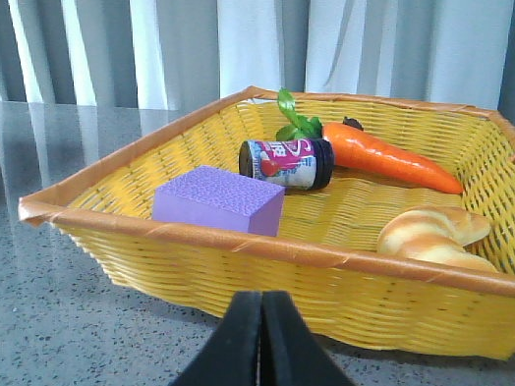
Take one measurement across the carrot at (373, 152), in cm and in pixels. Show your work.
Physical size: about 11.2 cm
Opposite edges: (328, 141), (446, 171)
Size in pixels = sqrt((446 - 328)^2 + (171 - 141)^2) = 122 px
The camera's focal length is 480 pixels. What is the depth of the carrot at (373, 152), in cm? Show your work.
Distance = focal length * physical size / size in pixels = 480 * 11.2 / 122 = 44.1 cm
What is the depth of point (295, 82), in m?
0.749
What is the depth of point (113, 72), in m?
0.808
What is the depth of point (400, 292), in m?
0.229
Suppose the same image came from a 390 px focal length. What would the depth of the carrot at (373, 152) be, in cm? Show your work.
Distance = focal length * physical size / size in pixels = 390 * 11.2 / 122 = 35.8 cm
